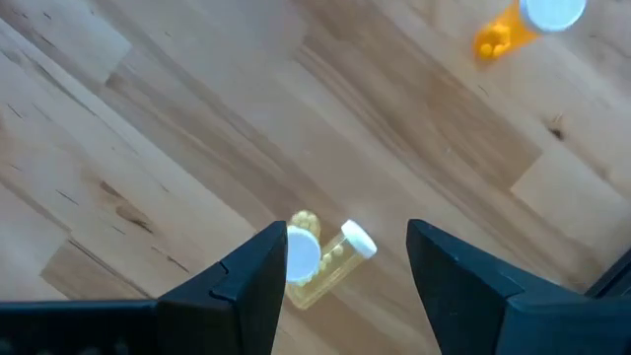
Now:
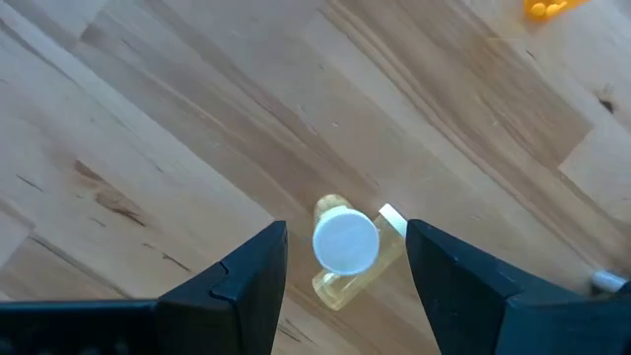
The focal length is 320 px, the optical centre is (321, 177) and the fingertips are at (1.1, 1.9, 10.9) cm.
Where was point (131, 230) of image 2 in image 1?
[143, 236]
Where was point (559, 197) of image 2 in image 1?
[511, 216]
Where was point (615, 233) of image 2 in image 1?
[567, 248]
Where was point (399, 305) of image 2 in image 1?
[362, 306]
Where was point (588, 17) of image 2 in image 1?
[534, 55]
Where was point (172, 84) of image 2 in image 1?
[174, 120]
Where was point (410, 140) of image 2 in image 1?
[372, 164]
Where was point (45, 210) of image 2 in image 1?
[79, 219]
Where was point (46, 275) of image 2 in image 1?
[80, 271]
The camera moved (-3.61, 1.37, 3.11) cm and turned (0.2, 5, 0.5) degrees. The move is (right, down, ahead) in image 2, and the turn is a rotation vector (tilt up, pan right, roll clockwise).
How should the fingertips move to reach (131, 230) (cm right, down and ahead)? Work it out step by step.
Same point in image 1: (143, 236)
Lens distortion: small
Corrected for the turn = (143, 236) rotated by (-0.2, -5, -0.5) degrees = (105, 242)
Shift in x = 105 - 131 = -26 px
Pixels from centre = 105 - 321 = -216 px
Depth = (focal length * move right - pixels from centre * move ahead) / shift = (320 * (-3.61) - (-216) * 3.11) / (-26) = (-1155.2 - (-671.76)) / (-26) = -483.44 / (-26) = 18.6 cm
Right of the camera = (x - centre x) * depth / focal length = (131 - 321) * 18.6 / 320 = -11.0 cm
Down from the camera = (y - centre y) * depth / focal length = (230 - 177) * 18.6 / 320 = 3.1 cm
Offset = (right, down, depth) - fingertips = (-11.0, 3.1, 18.6) - (1.1, 1.9, 10.9) = (-12.1, 1.2, 7.7) cm
Between the fingers? no
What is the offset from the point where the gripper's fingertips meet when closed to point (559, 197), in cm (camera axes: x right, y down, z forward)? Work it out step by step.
Same point in image 1: (511, 216)
Lens distortion: small
Corrected for the turn = (511, 216) rotated by (-0.2, -5, -0.5) degrees = (475, 214)
Shift in x = 475 - 559 = -84 px
Pixels from centre = 475 - 321 = 154 px
Depth = (focal length * move right - pixels from centre * move ahead) / shift = (320 * (-3.61) - 154 * 3.11) / (-84) = (-1155.2 - 478.94) / (-84) = -1634.14 / (-84) = 19.5 cm
Right of the camera ≈ 14.7 cm
Down from the camera ≈ 1.2 cm
Offset = (right, down, depth) - fingertips = (14.7, 1.2, 19.5) - (1.1, 1.9, 10.9) = (13.6, -0.7, 8.6) cm
Between the fingers? no
